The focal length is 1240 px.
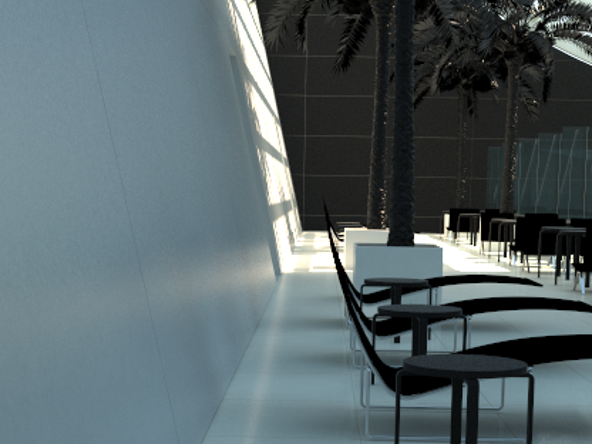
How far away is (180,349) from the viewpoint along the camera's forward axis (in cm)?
608

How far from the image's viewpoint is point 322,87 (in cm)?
3934

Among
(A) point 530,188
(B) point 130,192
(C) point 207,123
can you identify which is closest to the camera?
(B) point 130,192

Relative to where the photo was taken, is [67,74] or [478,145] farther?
[478,145]

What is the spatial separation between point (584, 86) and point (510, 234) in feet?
53.2

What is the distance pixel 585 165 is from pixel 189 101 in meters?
17.3

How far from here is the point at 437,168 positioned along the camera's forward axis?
39309 mm

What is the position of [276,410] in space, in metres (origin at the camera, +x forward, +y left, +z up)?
(7.11, 0.11, -1.09)

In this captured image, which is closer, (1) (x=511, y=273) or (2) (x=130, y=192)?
(2) (x=130, y=192)

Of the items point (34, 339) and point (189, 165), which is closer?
point (34, 339)

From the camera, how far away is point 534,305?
29.7 ft

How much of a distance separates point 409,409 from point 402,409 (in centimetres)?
4

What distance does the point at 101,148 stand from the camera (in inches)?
200

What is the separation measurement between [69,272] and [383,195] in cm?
1674

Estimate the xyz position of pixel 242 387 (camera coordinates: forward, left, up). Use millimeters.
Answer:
(7917, 344, -1068)

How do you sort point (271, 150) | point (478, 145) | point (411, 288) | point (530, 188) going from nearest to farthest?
point (411, 288)
point (271, 150)
point (530, 188)
point (478, 145)

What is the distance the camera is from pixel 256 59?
1117 inches

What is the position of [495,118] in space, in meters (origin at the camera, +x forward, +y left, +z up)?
(39.22, -6.24, 3.17)

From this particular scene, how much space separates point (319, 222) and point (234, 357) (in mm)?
30765

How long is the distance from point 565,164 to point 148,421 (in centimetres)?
2158

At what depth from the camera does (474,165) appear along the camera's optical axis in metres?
39.3

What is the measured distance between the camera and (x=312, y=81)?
39.3 m

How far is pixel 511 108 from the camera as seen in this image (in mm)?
27799
